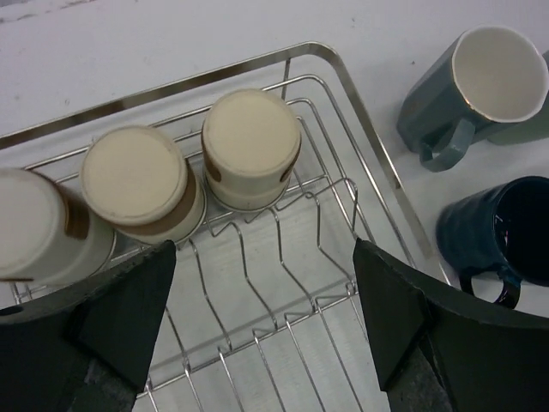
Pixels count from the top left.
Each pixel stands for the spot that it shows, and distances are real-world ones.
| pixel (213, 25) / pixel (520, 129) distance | 32.6 cm. |
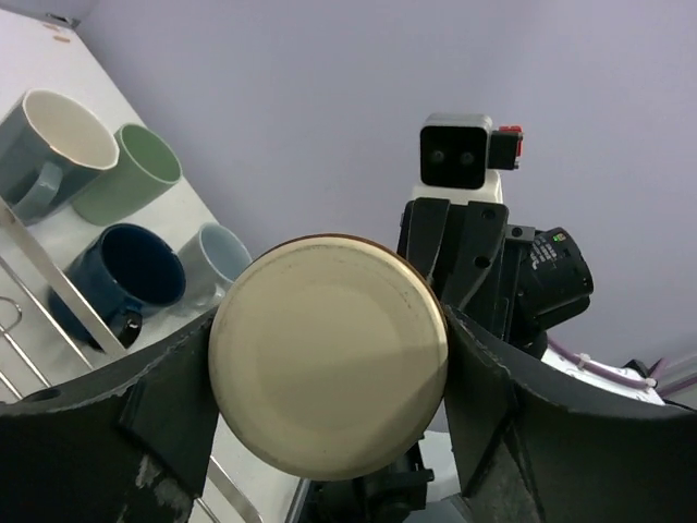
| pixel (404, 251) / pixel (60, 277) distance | 22.6 cm. |
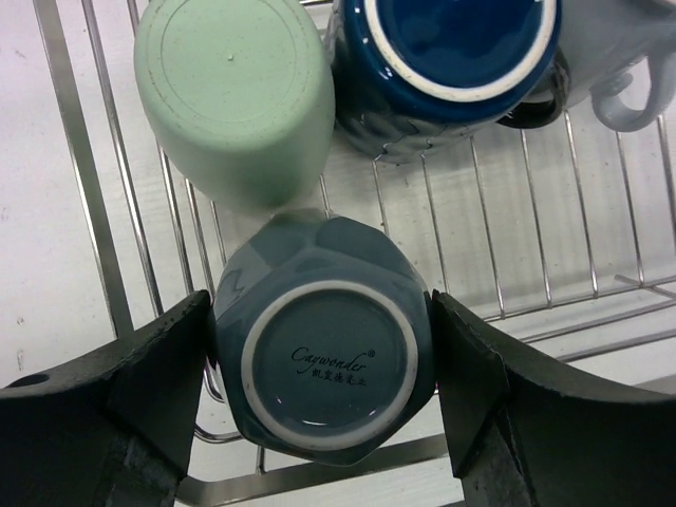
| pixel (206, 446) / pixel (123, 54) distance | 23.5 cm. |
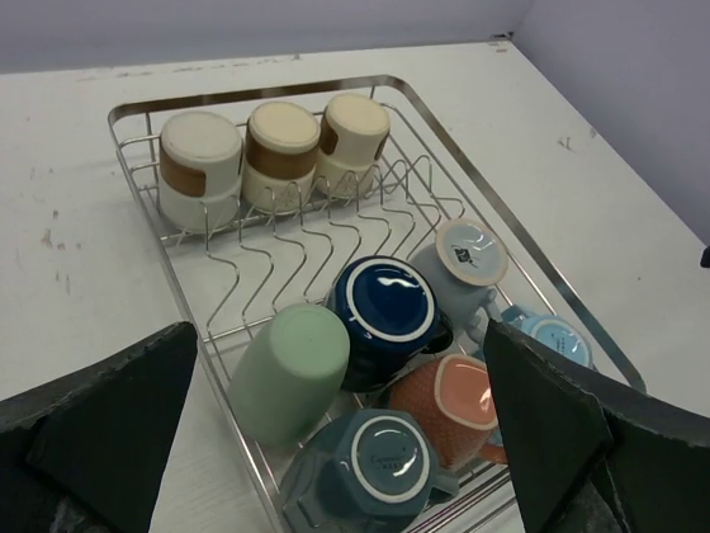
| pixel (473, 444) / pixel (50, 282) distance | 36.4 cm. |
